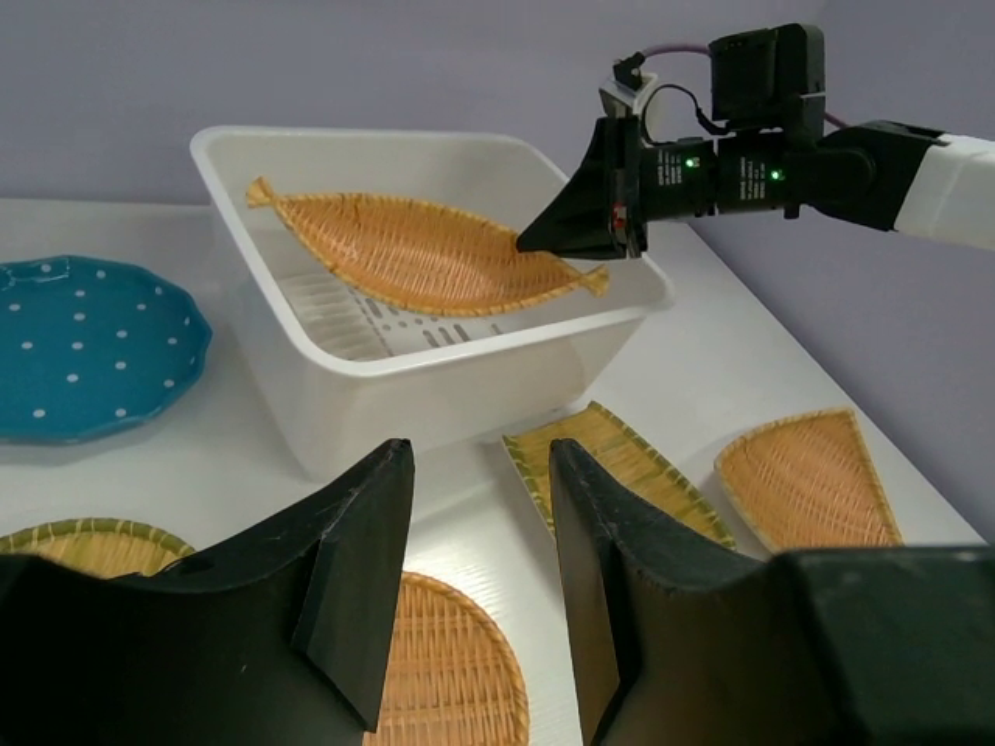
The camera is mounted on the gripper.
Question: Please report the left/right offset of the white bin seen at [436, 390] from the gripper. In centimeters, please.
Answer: 3.9 centimeters left

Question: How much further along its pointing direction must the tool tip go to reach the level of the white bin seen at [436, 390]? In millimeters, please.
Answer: 178 millimeters

